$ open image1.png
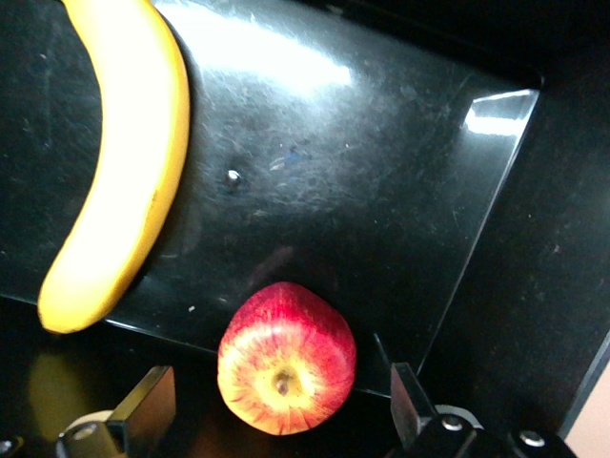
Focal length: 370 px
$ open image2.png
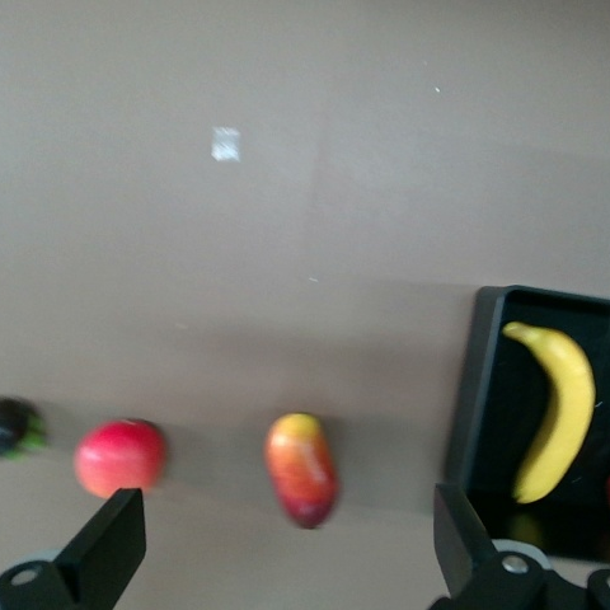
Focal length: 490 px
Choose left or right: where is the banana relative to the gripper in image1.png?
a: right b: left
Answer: b: left
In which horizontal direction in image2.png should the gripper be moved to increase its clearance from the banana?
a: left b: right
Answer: a: left
